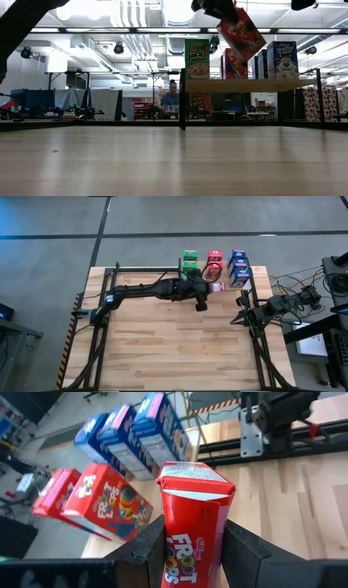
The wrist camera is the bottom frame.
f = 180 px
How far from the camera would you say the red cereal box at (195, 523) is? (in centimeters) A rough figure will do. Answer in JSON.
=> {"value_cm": 8}
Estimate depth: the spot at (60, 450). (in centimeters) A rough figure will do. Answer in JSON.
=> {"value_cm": 311}
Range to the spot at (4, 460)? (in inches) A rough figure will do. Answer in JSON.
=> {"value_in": 98}
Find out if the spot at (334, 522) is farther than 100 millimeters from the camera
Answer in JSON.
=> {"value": true}
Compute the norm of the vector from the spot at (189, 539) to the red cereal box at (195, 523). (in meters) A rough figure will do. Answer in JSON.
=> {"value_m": 0.01}
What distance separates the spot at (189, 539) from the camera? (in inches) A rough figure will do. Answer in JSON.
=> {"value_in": 3}
